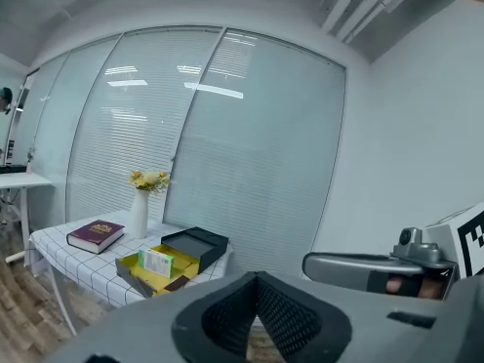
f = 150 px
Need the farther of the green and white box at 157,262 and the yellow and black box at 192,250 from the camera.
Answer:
The yellow and black box
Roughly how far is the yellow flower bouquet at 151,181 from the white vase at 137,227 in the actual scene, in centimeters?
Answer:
~23.1 cm
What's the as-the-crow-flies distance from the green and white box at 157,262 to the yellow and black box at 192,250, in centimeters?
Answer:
~16.3 cm
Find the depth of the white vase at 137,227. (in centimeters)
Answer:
~58.6 cm
